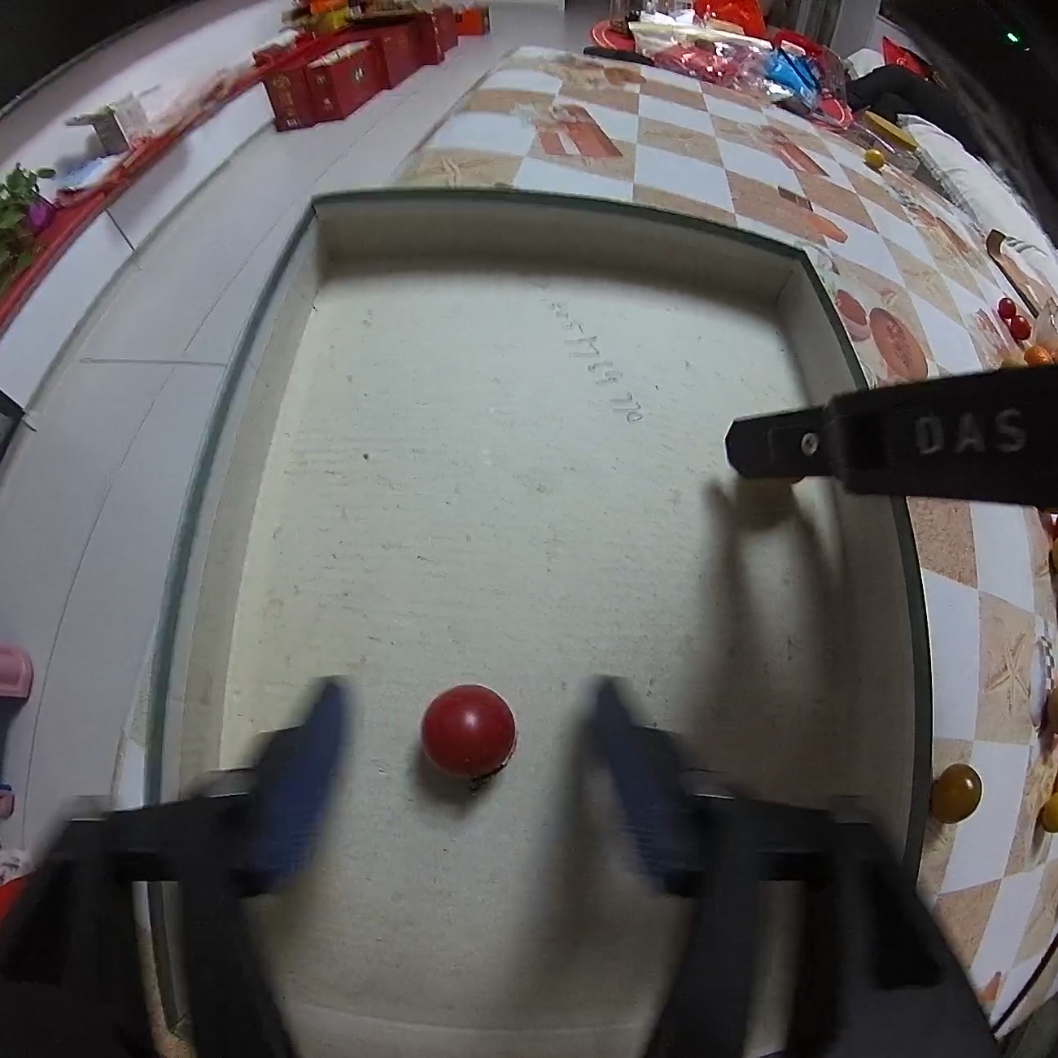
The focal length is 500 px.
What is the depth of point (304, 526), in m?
0.15
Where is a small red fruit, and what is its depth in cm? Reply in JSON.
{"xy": [470, 732], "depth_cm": 11.3}
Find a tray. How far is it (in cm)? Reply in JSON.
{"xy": [465, 465], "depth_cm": 15.4}
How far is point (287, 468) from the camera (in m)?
0.16
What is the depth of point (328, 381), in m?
0.17
